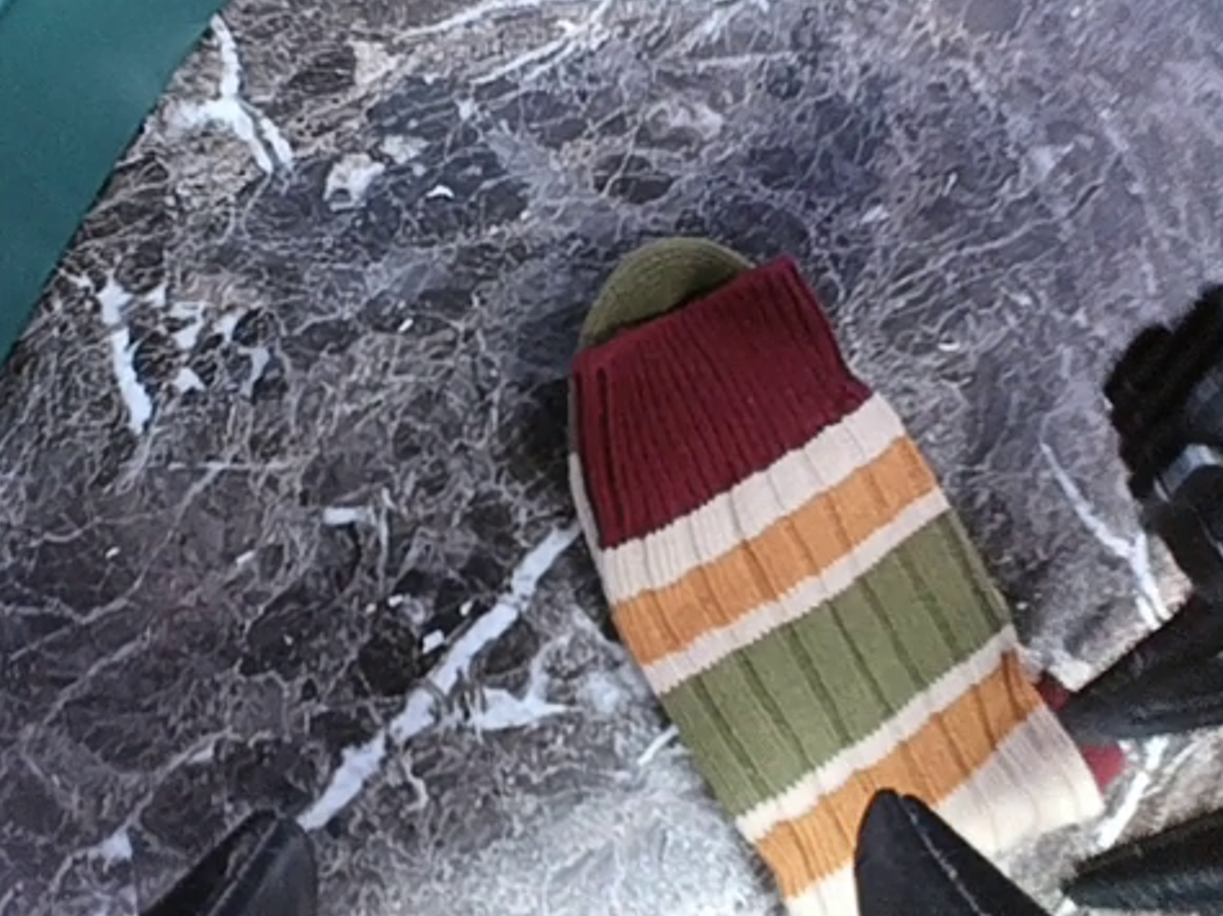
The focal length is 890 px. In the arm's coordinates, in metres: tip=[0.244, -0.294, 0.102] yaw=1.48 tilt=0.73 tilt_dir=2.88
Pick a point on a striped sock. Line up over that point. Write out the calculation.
Striped sock: at (795, 617)
Where the gripper would land: (520, 755)
Error right in the image ~ 0.059 m
Error up in the image ~ 0.027 m
Image right, in the arm's axes = (cos(yaw), sin(yaw)) = (cos(1.48), sin(1.48)) = (0.091, 0.996)
Image up, in the arm's axes = (-sin(yaw), cos(yaw)) = (-0.996, 0.091)
Move = error right * image right + error up * image up = 0.059 * (0.091, 0.996) + 0.027 * (-0.996, 0.091) = (-0.022, 0.061) m
Target = tip + move = (0.244, -0.294) + (-0.022, 0.061) = (0.222, -0.233) m
Distance to move = sqrt((-0.022)**2 + 0.061**2) = 0.065 m
Lined up to begin with (within 0.02 m)? 0.065 >= 0.02, so no
